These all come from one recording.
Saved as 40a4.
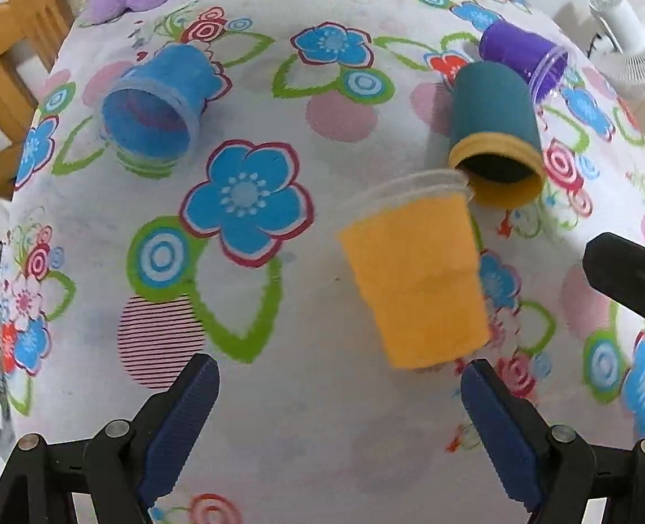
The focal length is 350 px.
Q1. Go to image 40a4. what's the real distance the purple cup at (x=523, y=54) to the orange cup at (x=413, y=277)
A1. 24.7 centimetres

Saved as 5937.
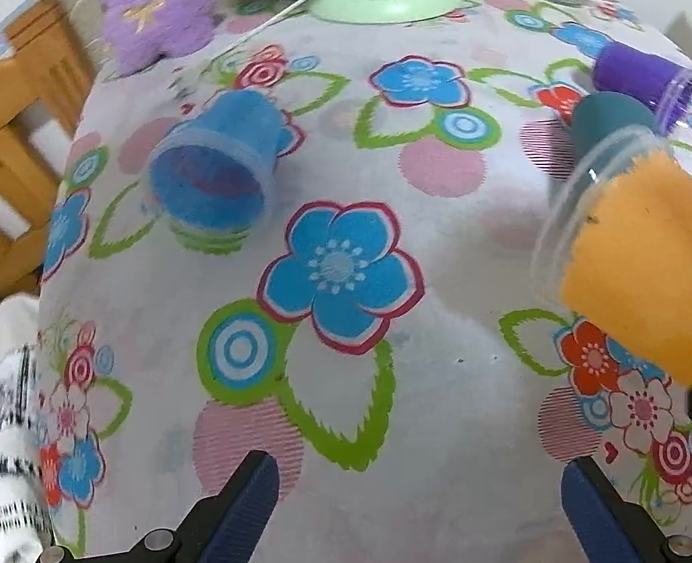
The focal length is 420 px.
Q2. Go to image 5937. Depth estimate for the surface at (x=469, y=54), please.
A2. 31.9 centimetres

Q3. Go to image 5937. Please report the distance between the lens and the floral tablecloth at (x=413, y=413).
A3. 18.1 centimetres

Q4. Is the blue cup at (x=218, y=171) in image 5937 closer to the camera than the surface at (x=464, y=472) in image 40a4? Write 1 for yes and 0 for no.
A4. 0

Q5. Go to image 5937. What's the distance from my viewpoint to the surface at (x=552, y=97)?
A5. 28.3 centimetres

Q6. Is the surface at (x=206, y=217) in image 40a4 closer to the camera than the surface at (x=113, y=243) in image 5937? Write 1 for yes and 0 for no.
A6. 1

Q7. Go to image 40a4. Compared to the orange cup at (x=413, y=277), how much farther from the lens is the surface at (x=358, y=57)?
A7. 12.9 centimetres

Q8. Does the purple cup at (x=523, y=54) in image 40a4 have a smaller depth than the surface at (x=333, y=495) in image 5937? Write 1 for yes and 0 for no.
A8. 0

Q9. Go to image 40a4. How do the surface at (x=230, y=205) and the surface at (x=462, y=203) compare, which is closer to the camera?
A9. the surface at (x=462, y=203)

